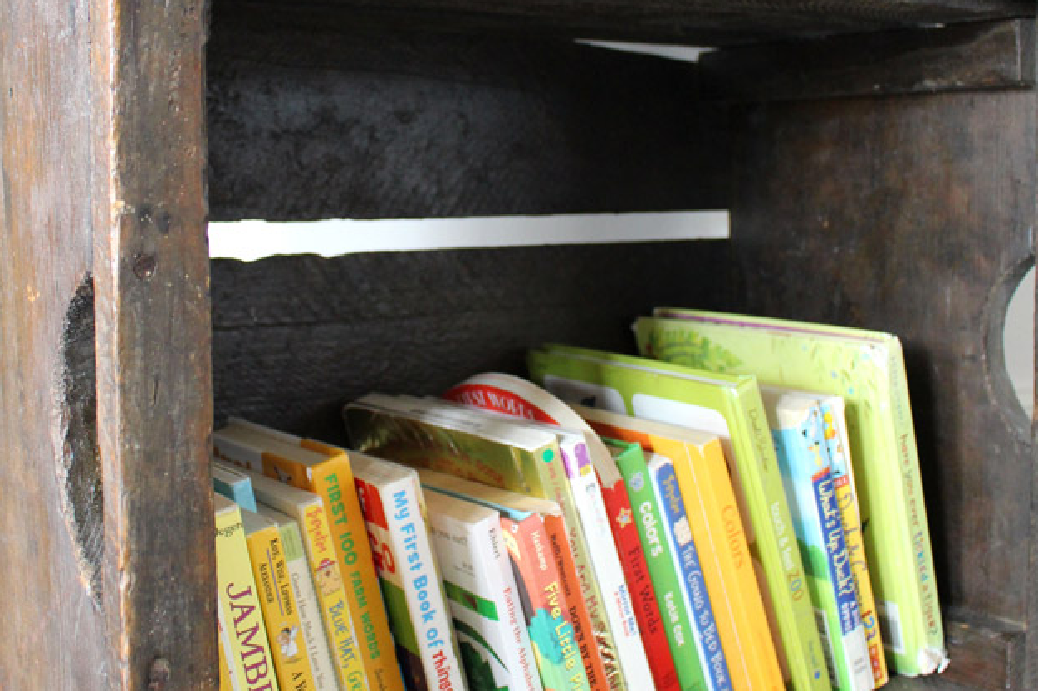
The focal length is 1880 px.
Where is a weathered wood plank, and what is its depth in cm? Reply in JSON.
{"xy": [160, 449], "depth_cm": 69.3}
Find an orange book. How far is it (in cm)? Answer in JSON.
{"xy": [714, 555], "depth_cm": 93.3}
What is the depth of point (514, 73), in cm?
108.4
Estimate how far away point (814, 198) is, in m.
1.096
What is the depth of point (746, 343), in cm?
103.1
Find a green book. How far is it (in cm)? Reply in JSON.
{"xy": [746, 470], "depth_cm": 93.3}
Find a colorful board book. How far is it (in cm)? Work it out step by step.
Location: (869, 447)
Edges: (758, 318), (942, 666)
Size in pixels = sqrt((942 - 758)**2 + (666 - 318)**2) = 394 px
Real size ~ 20.7 cm
Depth = focal length * real size / size in pixels = 1880 * 20.7 / 394 = 98.8 cm
